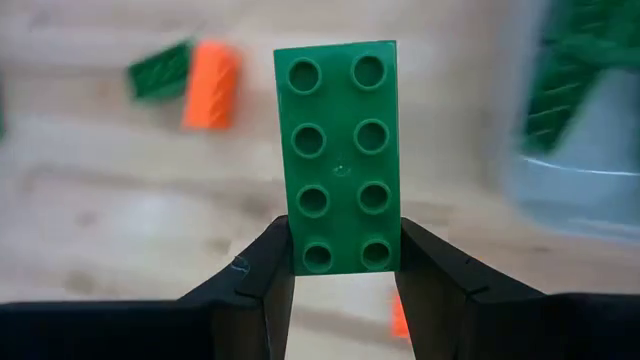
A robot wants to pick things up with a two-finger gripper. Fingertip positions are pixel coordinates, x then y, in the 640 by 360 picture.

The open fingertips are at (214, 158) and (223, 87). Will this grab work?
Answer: No

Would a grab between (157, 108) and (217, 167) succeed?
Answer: No

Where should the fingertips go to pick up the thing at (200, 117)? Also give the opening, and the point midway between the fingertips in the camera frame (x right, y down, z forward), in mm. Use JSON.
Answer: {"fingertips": [[212, 142], [234, 39]], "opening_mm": 86, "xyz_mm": [-79, -71, 269]}

